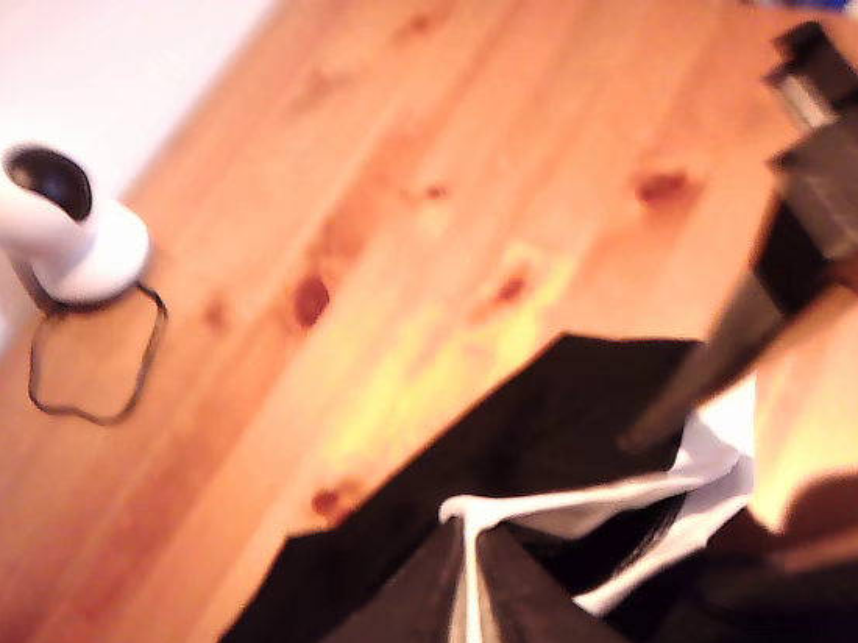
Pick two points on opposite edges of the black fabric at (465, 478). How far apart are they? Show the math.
Physical size ≈ 23.6 cm
Edges: (261, 585), (669, 373)
Apparent size = sqrt((669 - 261)^2 + (585 - 373)^2) = 460 px
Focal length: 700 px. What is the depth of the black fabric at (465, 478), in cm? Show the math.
Distance from the camera = focal length * physical size / apparent size = 700 * 23.6 / 460 = 35.9 cm
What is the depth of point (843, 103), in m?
0.169
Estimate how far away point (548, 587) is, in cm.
9.3
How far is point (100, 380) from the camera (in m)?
0.494
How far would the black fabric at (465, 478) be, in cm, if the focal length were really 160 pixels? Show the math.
Distance from the camera = focal length * physical size / apparent size = 160 * 23.6 / 460 = 8.2 cm
